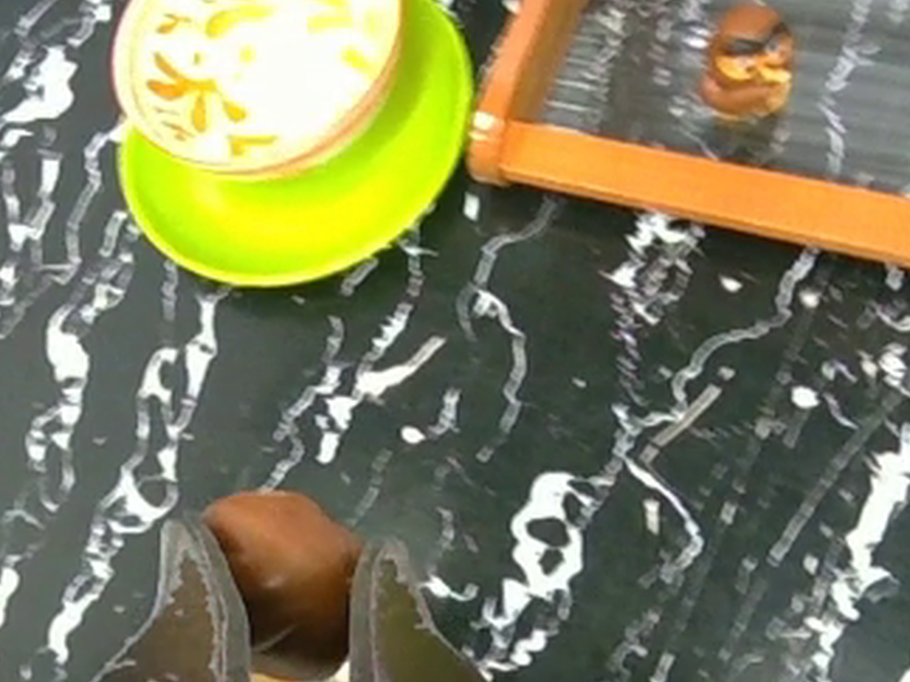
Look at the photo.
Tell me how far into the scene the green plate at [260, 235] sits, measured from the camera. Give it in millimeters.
Estimated at 452 mm.
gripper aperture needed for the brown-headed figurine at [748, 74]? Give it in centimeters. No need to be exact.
3 cm or so.
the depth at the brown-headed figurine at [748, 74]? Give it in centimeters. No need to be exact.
Somewhere near 36 cm.
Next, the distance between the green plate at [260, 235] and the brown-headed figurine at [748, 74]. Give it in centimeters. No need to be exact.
The distance is about 19 cm.
